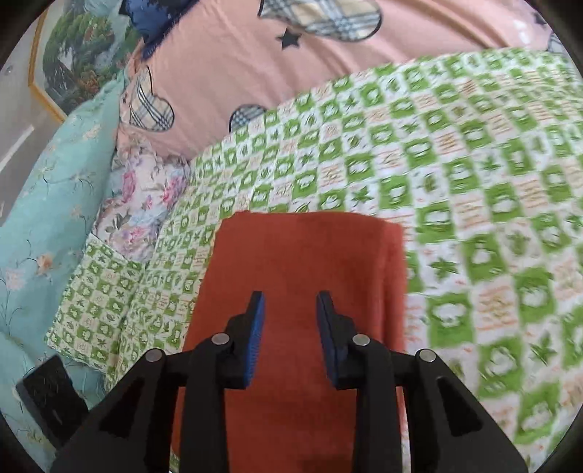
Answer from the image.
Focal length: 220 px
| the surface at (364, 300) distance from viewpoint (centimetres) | 14.7 |
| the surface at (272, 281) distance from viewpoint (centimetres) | 21.1 |
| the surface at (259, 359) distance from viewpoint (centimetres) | 16.9 |
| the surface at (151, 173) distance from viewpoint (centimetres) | 55.8 |
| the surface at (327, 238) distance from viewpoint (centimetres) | 19.9 |
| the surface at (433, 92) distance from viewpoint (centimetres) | 23.1 |
